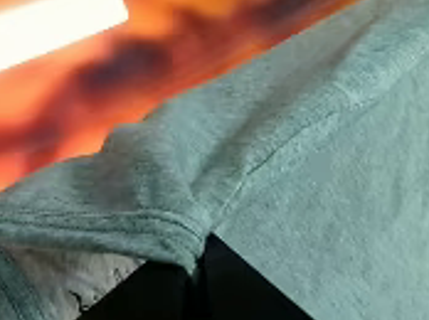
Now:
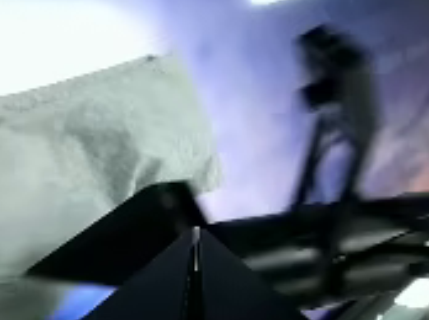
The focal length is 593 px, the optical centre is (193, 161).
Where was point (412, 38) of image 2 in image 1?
out of view
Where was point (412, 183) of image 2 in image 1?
out of view
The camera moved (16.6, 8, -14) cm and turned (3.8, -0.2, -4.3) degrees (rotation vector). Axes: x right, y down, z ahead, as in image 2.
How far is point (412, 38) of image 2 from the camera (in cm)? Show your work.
In image 1: out of view, so can't triangulate
Depth ≈ 77.6 cm
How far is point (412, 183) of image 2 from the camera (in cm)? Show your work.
In image 1: out of view, so can't triangulate
Depth ≈ 76.0 cm
